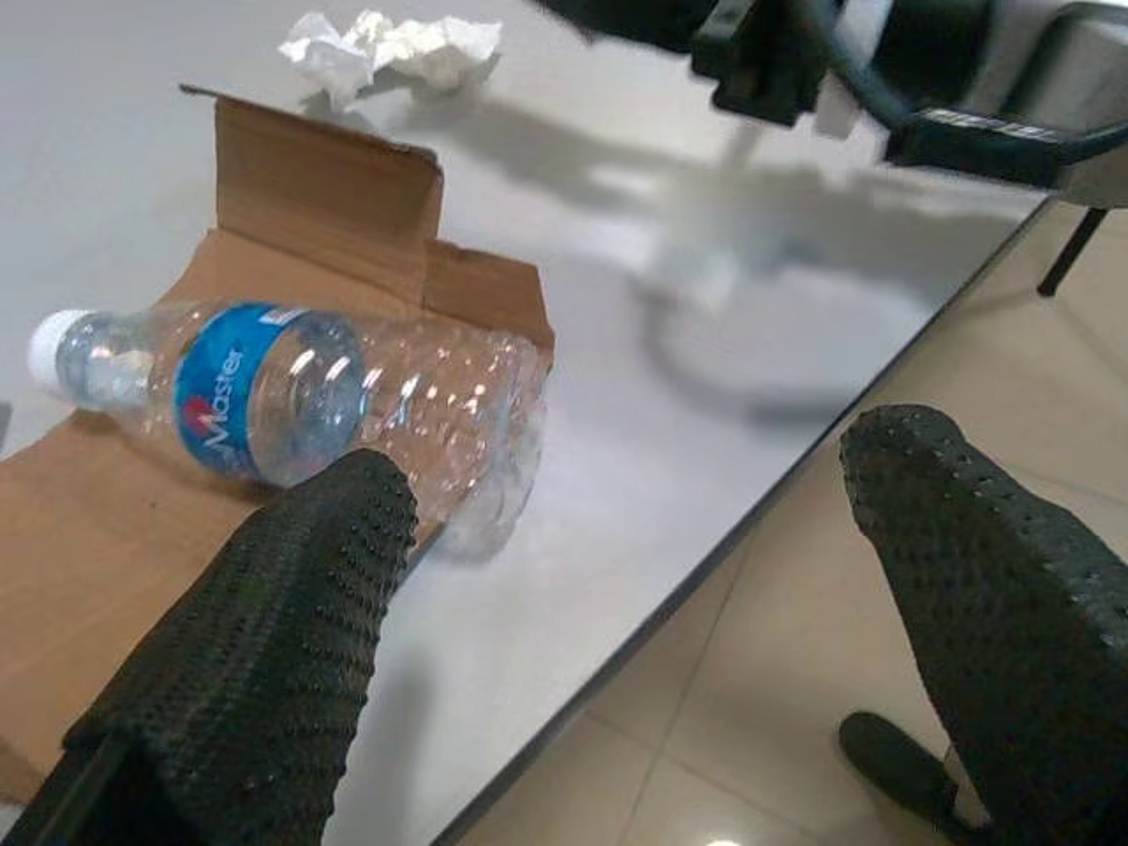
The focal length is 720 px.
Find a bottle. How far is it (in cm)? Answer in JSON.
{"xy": [259, 392], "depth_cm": 18.3}
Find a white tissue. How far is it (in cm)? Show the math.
Pixel: (441, 51)
Edges: (292, 61), (492, 55)
Size in pixels = √((492 - 292)² + (61 - 55)²) = 200 px
Physical size ≈ 9.0 cm
Distance from the camera = focal length · physical size / size in pixels = 720 · 9.0 / 200 = 32.4 cm
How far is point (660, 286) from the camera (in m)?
0.253
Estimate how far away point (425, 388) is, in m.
0.185
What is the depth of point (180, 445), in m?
0.200
